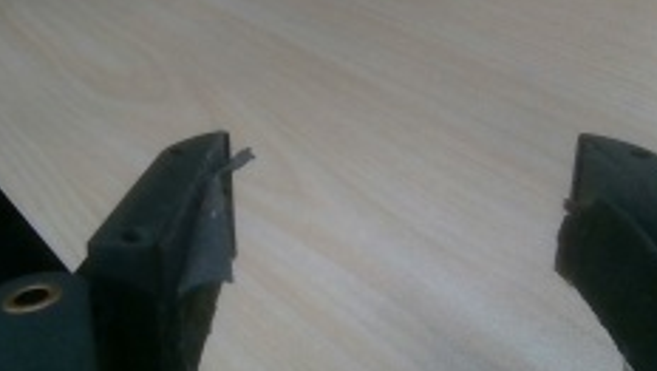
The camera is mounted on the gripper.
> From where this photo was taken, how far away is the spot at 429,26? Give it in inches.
8.7 inches
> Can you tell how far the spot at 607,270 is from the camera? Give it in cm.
8.8 centimeters
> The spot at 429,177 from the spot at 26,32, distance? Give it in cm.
21.0 centimeters
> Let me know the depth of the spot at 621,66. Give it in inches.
7.5 inches
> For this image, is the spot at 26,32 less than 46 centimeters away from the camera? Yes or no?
yes
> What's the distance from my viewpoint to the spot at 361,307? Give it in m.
0.167 meters
